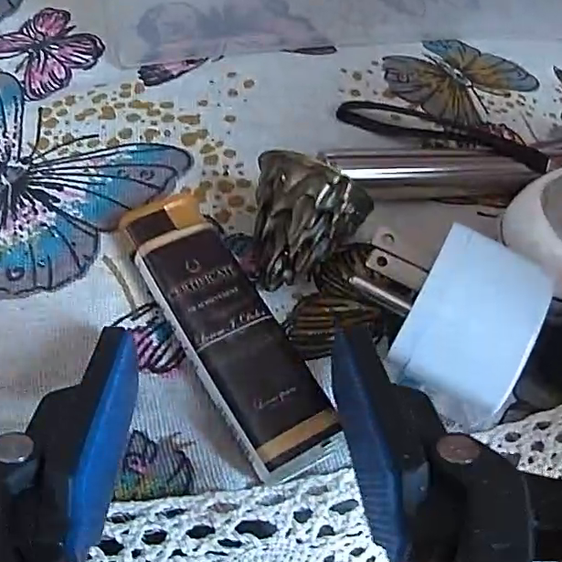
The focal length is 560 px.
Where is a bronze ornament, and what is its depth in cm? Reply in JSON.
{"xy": [310, 215], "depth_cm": 13.7}
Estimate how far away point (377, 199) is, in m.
0.170
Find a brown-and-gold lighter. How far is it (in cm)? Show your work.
Location: (227, 334)
Edges: (189, 357), (267, 308)
Span in pixels = √((267 - 189)² + (357 - 308)²) = 92 px
Real span ≈ 2.2 cm
Distance = focal length · real span / span in pixels = 560 · 2.2 / 92 = 13.4 cm
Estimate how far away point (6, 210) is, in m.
0.156
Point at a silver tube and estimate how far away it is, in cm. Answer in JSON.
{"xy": [429, 169], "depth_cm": 16.8}
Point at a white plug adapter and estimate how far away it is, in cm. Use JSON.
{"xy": [474, 334], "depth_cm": 10.9}
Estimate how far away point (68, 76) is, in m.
0.196
